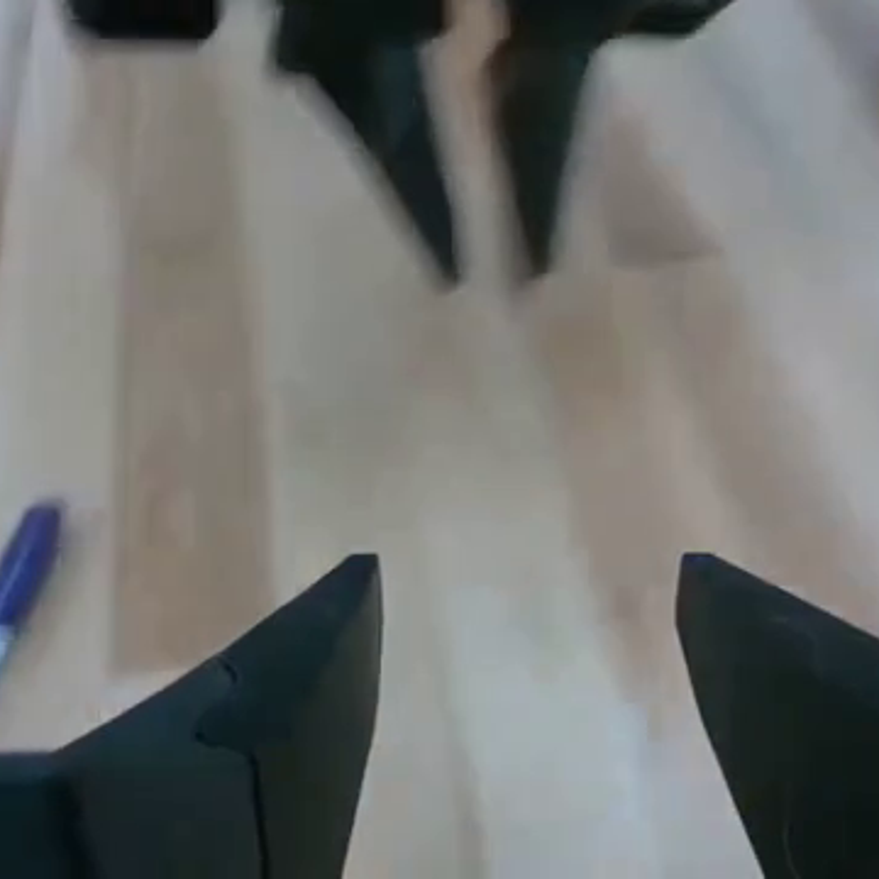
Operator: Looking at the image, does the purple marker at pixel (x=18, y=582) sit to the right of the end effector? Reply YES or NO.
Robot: NO.
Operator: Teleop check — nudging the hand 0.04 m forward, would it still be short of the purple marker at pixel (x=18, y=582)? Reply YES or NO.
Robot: YES.
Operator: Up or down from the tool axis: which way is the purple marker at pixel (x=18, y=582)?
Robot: Down.
